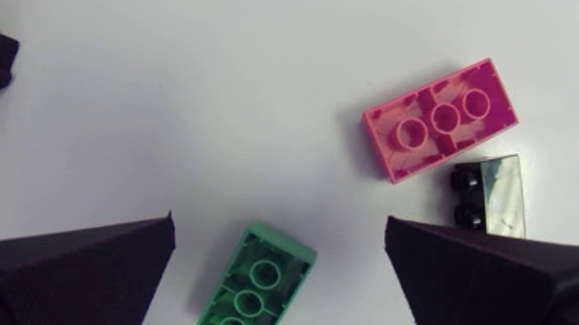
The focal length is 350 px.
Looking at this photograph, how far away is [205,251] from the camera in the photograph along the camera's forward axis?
166 mm

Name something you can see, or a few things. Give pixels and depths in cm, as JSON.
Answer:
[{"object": "pink brick", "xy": [439, 120], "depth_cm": 13.7}, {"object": "long green brick", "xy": [253, 295], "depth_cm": 14.9}, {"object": "glossy black brick", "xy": [488, 195], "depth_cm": 11.8}]

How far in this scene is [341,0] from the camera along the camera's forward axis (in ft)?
0.52

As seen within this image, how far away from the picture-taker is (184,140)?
169 millimetres

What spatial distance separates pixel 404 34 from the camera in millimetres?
153

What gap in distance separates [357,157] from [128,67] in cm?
13.4

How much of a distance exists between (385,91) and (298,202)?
0.07m

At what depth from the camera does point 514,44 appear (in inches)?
5.68

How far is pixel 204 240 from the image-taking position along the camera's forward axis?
16.6 centimetres

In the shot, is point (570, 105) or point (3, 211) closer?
point (570, 105)

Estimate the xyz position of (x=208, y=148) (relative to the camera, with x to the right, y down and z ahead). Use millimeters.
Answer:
(-39, -7, 167)

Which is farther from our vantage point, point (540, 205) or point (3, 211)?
point (3, 211)

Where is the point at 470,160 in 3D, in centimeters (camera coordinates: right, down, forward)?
(8.5, 0.0, 14.8)

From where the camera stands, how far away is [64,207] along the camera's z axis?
18.1cm

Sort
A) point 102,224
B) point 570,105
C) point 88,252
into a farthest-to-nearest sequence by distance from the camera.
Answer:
point 102,224 > point 570,105 > point 88,252

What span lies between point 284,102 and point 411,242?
0.09 metres

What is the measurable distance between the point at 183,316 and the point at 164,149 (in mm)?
90

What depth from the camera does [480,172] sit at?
11.9 centimetres
